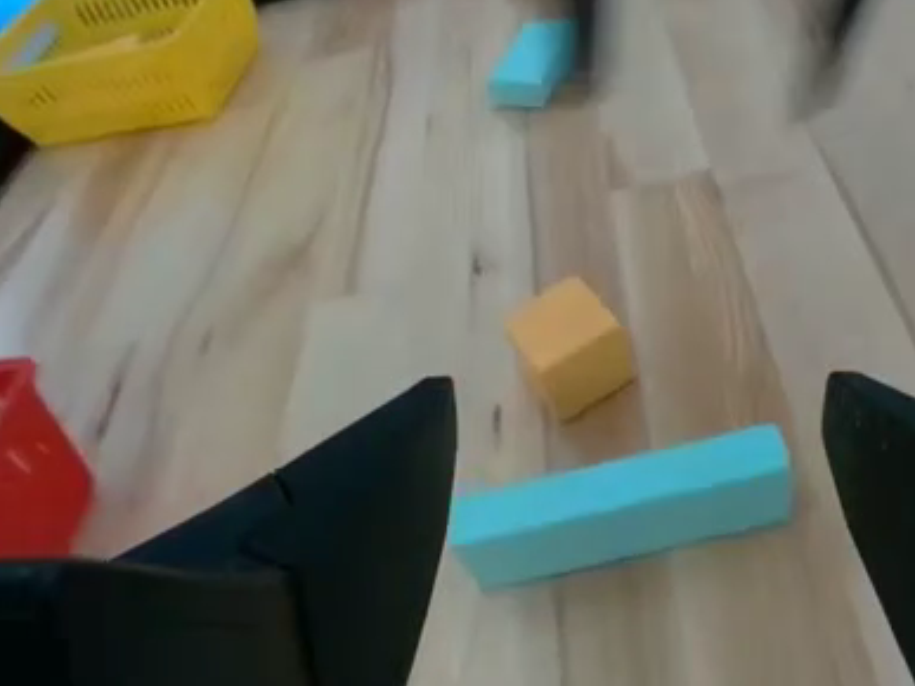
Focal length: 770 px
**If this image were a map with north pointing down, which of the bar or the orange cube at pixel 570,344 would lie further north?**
The bar

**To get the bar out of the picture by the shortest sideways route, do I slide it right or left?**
Right

